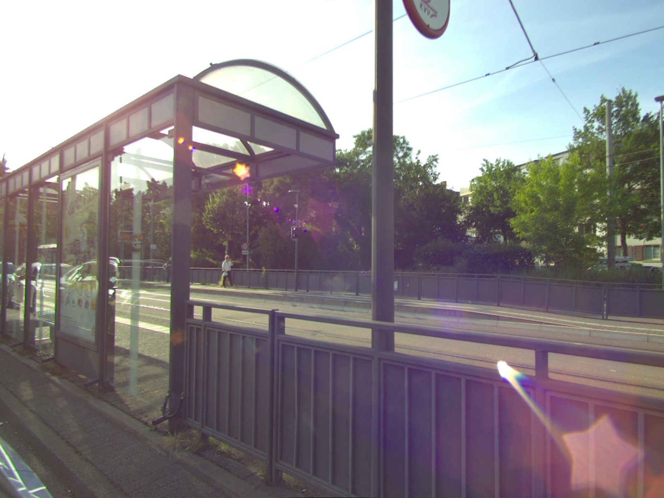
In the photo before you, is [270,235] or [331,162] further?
[270,235]

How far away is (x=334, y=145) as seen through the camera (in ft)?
14.3

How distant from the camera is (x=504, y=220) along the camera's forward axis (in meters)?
29.7

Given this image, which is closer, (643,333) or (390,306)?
(643,333)

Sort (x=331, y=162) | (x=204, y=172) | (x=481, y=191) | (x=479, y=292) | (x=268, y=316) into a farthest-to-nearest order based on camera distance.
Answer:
1. (x=481, y=191)
2. (x=479, y=292)
3. (x=268, y=316)
4. (x=204, y=172)
5. (x=331, y=162)

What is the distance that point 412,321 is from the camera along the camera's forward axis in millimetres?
11470

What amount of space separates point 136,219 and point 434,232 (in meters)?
30.0

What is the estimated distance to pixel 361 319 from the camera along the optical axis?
11771 mm

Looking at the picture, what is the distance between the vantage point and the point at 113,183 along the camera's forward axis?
13.1 ft

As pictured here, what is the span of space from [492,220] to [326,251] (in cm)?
1330

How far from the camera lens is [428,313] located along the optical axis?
11606 mm

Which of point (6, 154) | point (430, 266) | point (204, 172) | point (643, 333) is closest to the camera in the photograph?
point (204, 172)

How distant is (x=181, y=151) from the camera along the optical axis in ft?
10.0

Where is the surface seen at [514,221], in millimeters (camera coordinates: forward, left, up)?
(25902, -11447, 1641)

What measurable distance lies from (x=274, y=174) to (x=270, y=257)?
2694cm

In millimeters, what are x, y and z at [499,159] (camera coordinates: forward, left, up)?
(32331, -13067, 6819)

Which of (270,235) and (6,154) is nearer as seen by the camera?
(6,154)

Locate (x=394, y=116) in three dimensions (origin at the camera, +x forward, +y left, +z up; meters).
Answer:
(2.06, -0.31, 0.64)

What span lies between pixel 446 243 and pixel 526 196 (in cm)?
573

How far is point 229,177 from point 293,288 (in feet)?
46.6

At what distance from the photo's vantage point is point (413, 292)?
49.8ft

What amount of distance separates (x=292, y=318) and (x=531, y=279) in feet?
51.3

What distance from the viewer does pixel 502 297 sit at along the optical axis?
13045mm
